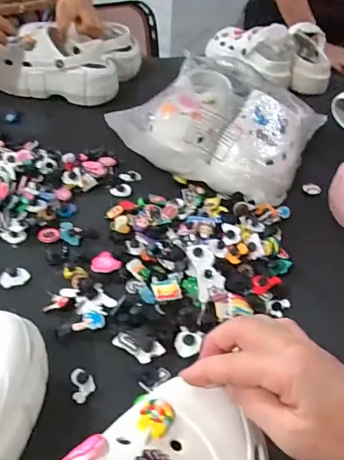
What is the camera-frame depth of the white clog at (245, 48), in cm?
98.9
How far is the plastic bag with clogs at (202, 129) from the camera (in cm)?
68.3
